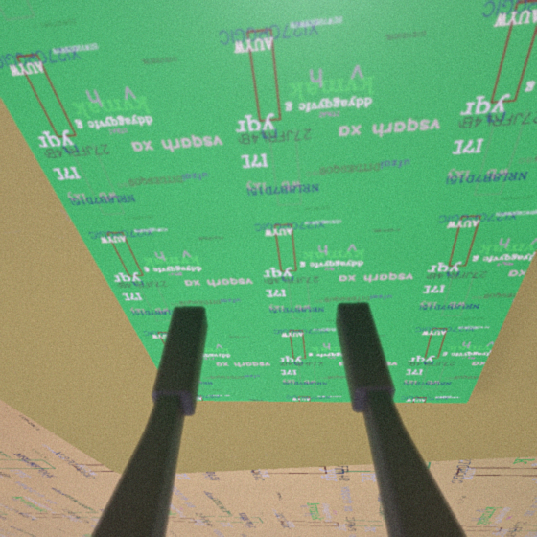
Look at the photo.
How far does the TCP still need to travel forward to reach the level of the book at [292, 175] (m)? 0.04m along the approach axis.
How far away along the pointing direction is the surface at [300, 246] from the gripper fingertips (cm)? That'd be 4cm.
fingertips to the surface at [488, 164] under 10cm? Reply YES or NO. YES.
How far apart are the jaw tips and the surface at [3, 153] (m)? The gap is 0.11m.
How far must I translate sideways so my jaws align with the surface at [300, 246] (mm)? It's 11mm right.
